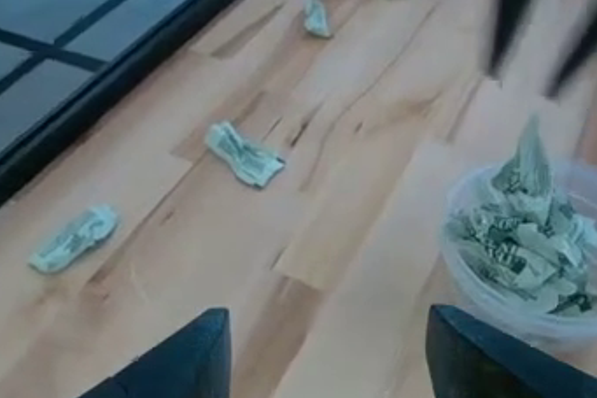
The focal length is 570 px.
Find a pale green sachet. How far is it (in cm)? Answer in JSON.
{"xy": [90, 228], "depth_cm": 34.6}
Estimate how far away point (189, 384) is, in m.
0.07
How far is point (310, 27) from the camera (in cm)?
48.1
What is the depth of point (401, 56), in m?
0.46
